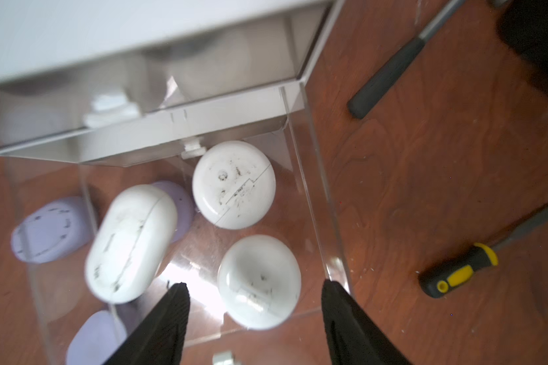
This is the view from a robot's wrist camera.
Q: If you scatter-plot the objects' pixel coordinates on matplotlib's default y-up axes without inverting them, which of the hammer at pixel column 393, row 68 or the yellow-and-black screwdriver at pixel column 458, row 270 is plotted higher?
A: the yellow-and-black screwdriver
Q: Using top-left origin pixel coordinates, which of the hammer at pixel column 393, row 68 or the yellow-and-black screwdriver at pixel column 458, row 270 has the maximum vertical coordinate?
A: the yellow-and-black screwdriver
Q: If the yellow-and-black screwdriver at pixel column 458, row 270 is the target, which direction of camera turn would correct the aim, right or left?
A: right
